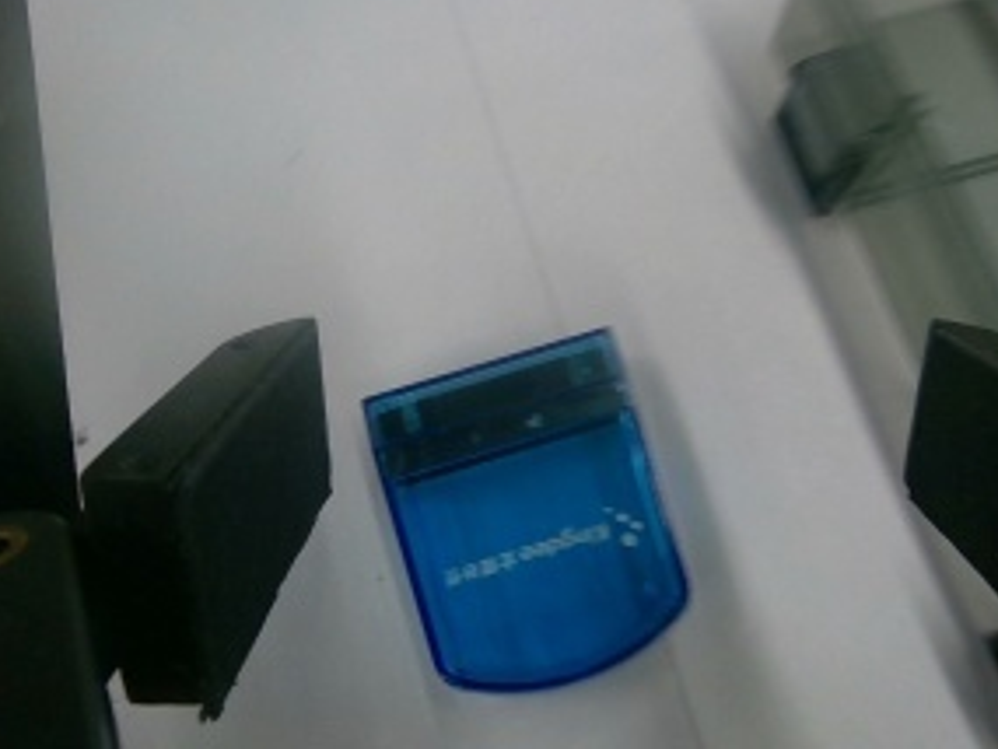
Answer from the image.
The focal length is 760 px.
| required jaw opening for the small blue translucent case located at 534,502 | 0.048m |
